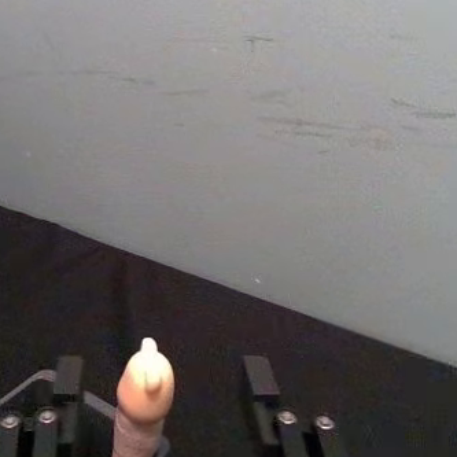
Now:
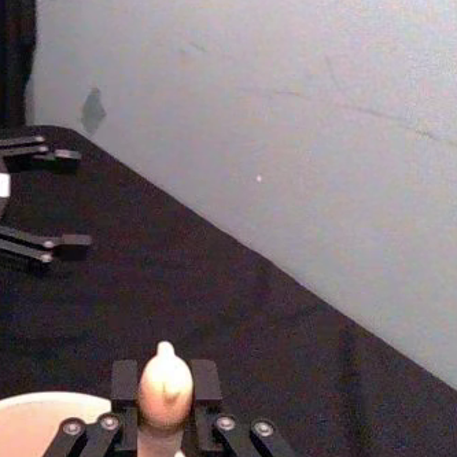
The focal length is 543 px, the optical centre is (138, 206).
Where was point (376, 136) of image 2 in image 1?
[99, 91]
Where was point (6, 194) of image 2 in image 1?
out of view
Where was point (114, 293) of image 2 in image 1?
out of view
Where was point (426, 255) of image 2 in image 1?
[160, 180]
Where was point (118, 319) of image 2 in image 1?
out of view
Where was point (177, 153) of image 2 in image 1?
out of view
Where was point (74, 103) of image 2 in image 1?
out of view
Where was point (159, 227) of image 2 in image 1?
out of view
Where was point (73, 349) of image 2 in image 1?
out of view
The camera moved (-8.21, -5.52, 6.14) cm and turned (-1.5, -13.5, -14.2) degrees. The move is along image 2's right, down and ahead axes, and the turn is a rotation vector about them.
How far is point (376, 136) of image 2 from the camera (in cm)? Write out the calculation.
In image 1: (99, 91)
Lens distortion: small
With the camera's turn undone = (99, 91) rotated by (1.5, 13.5, 14.2) degrees = (259, 84)
Shift in x = 259 − 376 = -117 px
Pixels from centre = 259 − 138 = 121 px
Depth = (focal length × move right − pixels from centre × move ahead) ÷ shift = (543 × (-8.21) − 121 × 6.14) ÷ (-117) = (-4458.03 − 742.94) ÷ (-117) = -5200.97 ÷ (-117) = 44.5 cm
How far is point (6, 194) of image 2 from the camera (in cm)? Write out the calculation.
In image 1: out of view, so can't triangulate
Estimated depth ≈ 33.5 cm
